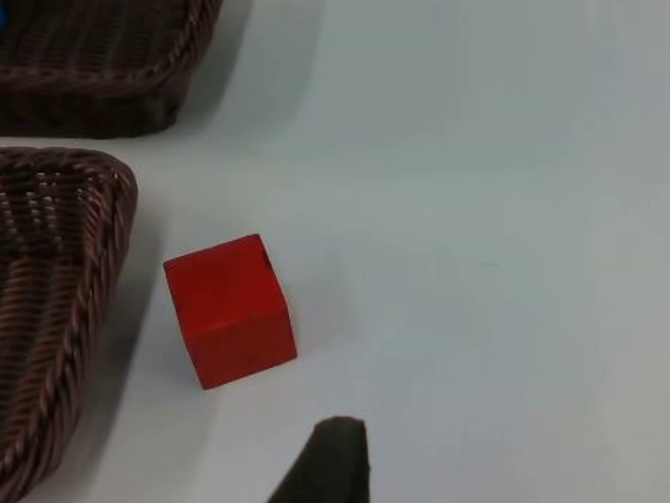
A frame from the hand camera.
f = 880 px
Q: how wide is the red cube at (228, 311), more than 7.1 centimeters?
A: No
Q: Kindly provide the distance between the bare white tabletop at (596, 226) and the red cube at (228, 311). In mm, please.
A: 213 millimeters
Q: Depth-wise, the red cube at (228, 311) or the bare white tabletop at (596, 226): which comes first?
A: The red cube
